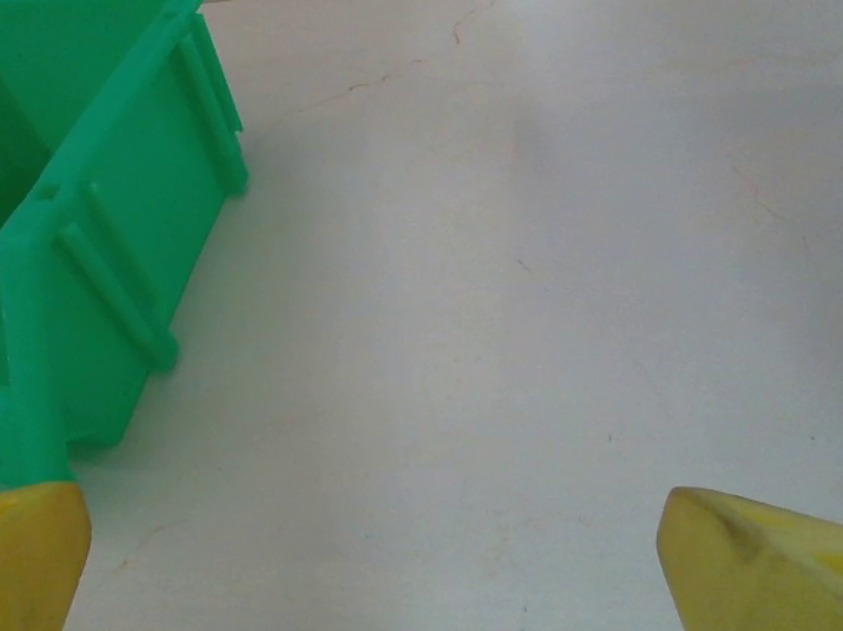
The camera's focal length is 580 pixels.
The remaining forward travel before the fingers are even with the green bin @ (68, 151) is 0.083 metres.
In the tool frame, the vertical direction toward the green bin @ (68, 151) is up.
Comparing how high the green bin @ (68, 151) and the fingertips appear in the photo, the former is higher.
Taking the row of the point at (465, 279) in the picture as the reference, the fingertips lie below it.
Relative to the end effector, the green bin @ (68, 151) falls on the left.
